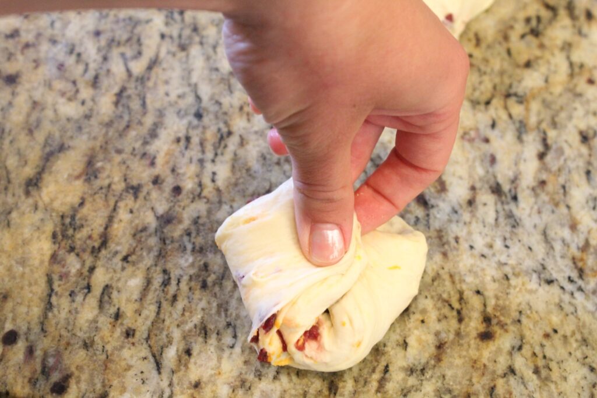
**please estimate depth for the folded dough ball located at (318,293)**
23.0 cm

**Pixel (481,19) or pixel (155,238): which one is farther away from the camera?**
pixel (481,19)

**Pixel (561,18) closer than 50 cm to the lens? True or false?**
true

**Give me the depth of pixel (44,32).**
32.9 cm

